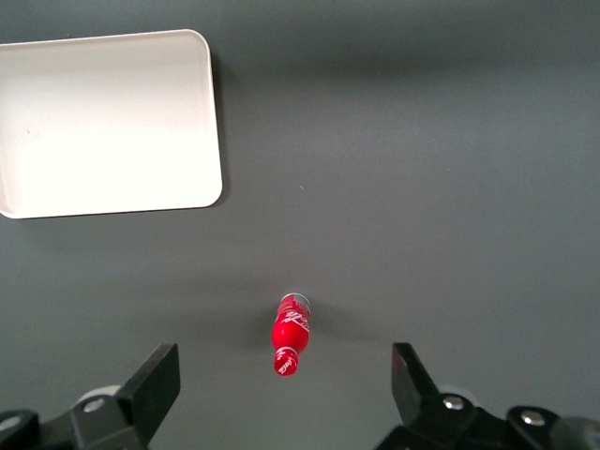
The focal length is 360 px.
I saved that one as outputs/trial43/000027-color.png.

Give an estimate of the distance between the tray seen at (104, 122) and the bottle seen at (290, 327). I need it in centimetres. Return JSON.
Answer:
{"value_cm": 42.7}
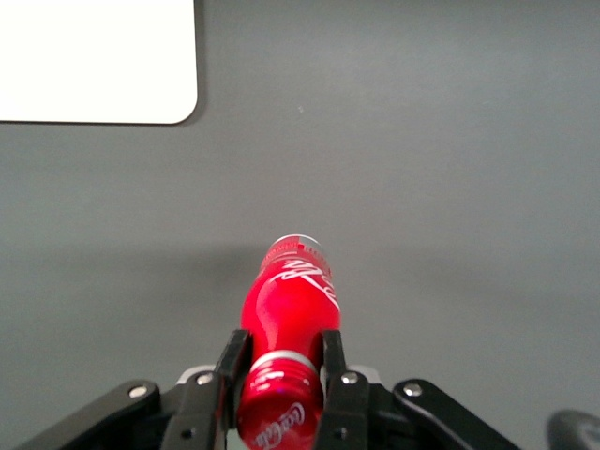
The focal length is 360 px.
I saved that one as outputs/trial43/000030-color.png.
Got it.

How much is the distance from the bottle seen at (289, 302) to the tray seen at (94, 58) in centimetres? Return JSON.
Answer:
{"value_cm": 40.8}
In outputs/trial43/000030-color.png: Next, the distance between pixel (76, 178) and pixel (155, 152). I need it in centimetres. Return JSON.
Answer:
{"value_cm": 10.3}
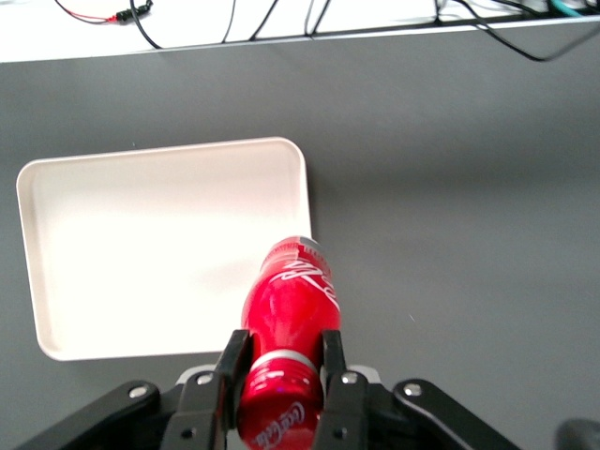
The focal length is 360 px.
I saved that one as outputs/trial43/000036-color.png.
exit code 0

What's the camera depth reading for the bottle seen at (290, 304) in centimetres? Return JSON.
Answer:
{"value_cm": 15.5}
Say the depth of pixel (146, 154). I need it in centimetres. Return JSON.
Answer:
{"value_cm": 47.0}
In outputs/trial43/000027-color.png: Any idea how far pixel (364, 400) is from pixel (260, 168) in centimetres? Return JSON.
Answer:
{"value_cm": 43.1}
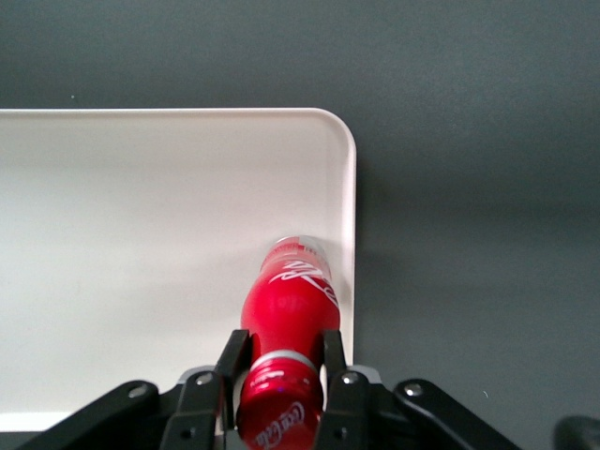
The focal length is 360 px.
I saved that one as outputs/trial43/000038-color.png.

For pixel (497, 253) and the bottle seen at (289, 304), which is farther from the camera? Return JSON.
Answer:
{"value": "pixel (497, 253)"}
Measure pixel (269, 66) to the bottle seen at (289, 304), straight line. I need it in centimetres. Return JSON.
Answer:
{"value_cm": 20.0}
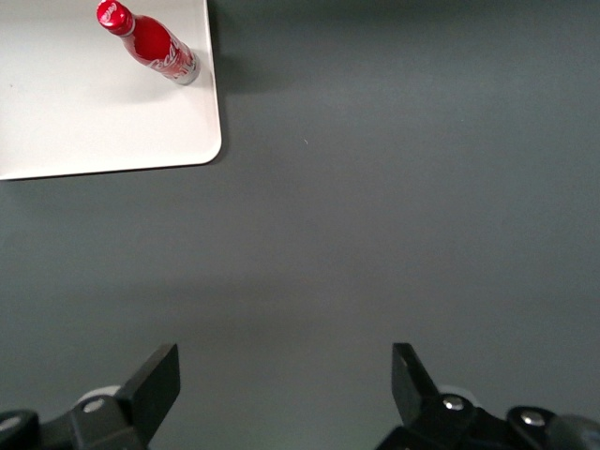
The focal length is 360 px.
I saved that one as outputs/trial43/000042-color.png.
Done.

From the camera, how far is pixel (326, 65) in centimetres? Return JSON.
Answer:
{"value_cm": 51.7}
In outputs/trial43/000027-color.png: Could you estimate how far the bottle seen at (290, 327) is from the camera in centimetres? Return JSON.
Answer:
{"value_cm": 48.1}
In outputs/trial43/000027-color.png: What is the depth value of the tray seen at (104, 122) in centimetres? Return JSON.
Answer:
{"value_cm": 56.3}
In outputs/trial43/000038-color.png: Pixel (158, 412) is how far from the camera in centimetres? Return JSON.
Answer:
{"value_cm": 10.2}
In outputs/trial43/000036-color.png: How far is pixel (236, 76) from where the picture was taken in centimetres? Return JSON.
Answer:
{"value_cm": 46.4}
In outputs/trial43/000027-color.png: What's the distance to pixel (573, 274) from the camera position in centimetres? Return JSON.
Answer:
{"value_cm": 58.8}
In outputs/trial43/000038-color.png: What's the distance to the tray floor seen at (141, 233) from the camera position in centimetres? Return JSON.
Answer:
{"value_cm": 29.3}
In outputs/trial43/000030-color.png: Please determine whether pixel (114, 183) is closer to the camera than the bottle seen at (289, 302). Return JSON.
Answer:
{"value": false}
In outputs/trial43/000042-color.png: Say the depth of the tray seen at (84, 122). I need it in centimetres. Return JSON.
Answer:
{"value_cm": 52.8}
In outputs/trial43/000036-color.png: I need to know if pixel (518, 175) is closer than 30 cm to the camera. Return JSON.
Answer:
{"value": false}
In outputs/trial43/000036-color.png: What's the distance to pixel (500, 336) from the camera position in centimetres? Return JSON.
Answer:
{"value_cm": 48.3}
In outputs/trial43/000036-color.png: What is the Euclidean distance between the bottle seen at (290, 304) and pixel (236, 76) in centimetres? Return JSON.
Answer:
{"value_cm": 39.1}
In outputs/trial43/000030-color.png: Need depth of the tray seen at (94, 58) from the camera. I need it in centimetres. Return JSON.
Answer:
{"value_cm": 40.8}
